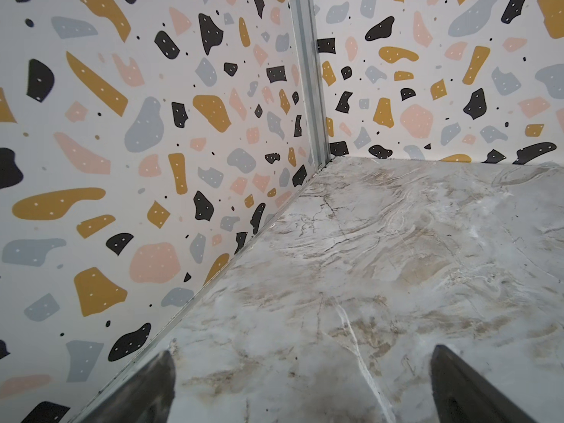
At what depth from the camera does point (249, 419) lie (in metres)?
0.191

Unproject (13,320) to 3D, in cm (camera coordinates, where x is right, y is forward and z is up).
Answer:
(-23.2, 23.9, -8.8)

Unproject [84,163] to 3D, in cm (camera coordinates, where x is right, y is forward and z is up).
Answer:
(-19.2, 26.9, 4.3)

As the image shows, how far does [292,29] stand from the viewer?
485mm

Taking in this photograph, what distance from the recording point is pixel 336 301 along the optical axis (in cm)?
25.6

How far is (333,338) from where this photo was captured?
226 mm

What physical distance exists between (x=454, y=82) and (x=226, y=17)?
1.210 feet

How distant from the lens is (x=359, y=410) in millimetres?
176

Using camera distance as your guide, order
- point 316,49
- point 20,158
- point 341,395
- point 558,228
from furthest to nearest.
point 316,49
point 558,228
point 20,158
point 341,395

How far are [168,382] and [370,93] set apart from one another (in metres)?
0.529

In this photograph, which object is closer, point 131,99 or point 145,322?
point 131,99

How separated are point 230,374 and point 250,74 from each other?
1.279 ft

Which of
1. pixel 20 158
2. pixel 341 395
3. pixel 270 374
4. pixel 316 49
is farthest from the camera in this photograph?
pixel 316 49

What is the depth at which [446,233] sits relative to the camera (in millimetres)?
297

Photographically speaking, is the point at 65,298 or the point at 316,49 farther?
the point at 316,49

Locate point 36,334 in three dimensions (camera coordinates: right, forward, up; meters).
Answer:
(-0.224, 0.251, -0.106)

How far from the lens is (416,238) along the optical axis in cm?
30.1

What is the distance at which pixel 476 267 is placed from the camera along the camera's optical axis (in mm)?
248

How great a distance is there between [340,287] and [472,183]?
267 mm

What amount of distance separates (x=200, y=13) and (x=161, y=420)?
1.325 ft

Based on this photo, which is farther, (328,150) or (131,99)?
(328,150)

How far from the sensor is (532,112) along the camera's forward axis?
37.3 cm

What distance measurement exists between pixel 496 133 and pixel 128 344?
2.009 ft
